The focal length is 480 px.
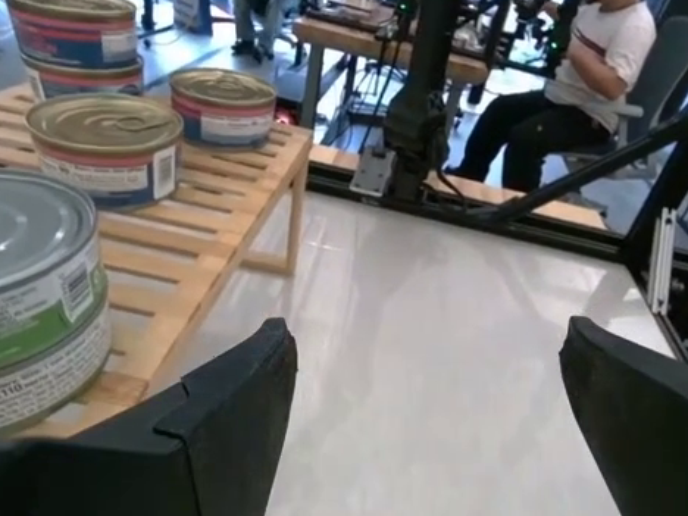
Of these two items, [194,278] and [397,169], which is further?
[397,169]

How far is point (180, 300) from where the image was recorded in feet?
0.824

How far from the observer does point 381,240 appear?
64.7cm

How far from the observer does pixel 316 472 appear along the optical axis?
36.3 centimetres

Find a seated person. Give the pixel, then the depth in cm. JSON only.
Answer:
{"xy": [602, 59], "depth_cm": 168.1}

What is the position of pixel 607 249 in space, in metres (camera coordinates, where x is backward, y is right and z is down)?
(-0.690, 0.401, -0.014)

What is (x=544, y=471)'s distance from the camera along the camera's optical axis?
0.386 meters

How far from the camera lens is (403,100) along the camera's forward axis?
2.117ft

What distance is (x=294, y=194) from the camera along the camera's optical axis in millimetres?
505

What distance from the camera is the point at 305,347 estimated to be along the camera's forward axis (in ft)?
1.537

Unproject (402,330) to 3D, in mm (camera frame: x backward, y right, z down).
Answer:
(-507, 63, 77)

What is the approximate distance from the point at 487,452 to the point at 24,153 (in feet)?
1.373

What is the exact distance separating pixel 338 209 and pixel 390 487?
0.421m

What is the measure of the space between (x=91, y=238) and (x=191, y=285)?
0.285 ft

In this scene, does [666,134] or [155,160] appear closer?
[155,160]

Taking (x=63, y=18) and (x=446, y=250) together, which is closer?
(x=63, y=18)

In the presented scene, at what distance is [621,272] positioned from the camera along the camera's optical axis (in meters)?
0.668

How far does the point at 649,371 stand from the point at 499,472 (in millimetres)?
356
